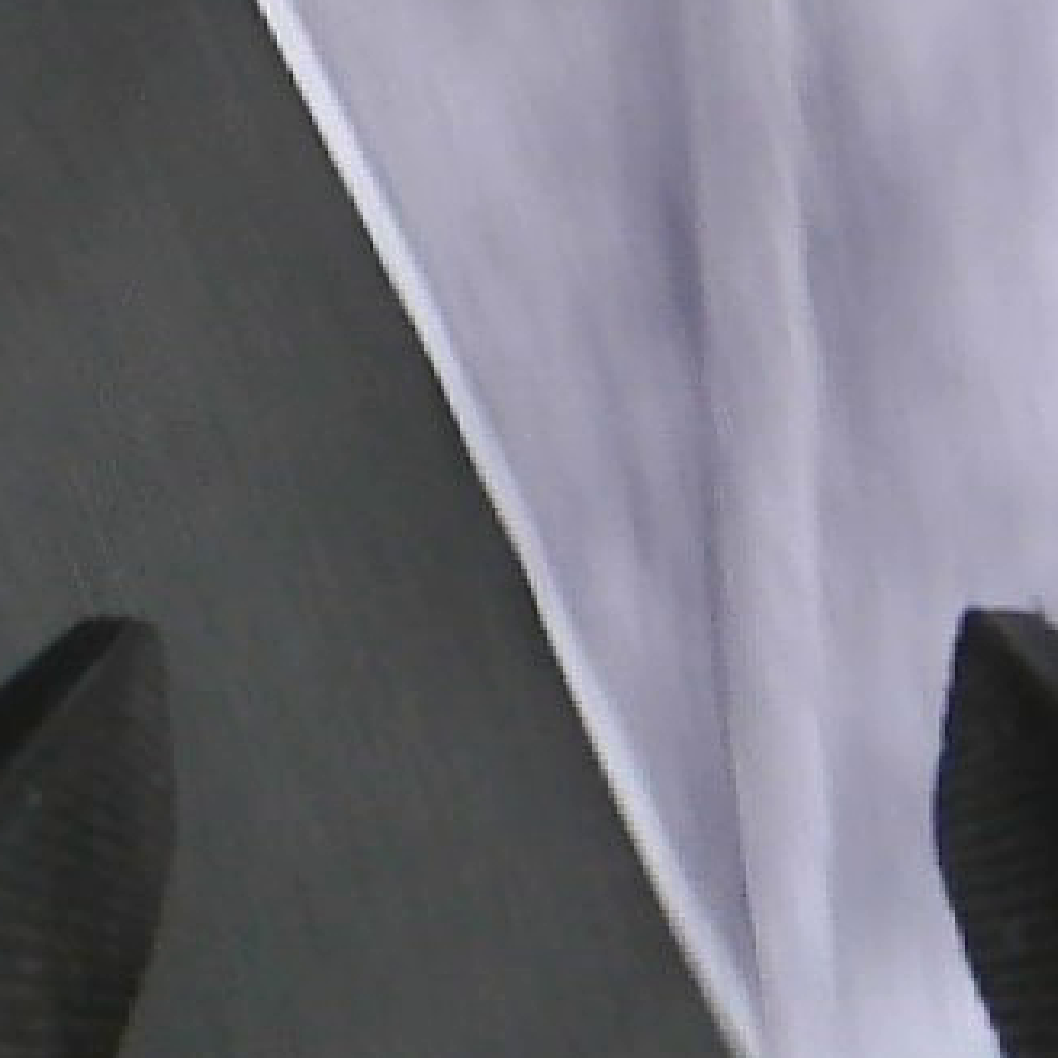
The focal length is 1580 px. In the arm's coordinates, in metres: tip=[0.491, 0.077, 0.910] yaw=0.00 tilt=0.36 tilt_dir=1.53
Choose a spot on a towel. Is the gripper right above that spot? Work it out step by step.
Towel: at (1008, 94)
Going straight down, the gripper lands at: (514, 478)
Offset right in the picture ≈ 0.091 m
Offset up in the picture ≈ 0.074 m
Picture right, in the arm's axes = (cos(yaw), sin(yaw)) = (cos(0.00), sin(0.00)) = (1.000, 0.000)
Picture up, in the arm's axes = (-sin(yaw), cos(yaw)) = (0.000, 1.000)
Move = offset right × picture right + offset up × picture up = 0.091 × (1.000, 0.000) + 0.074 × (0.000, 1.000) = (0.091, 0.074) m
New position = tip + move = (0.491, 0.077) + (0.091, 0.074) = (0.582, 0.151) m
Length of the move = √(0.091² + 0.074²) = 0.117 m
Lined up (within 0.02 m)? 0.117 ≥ 0.02, so no
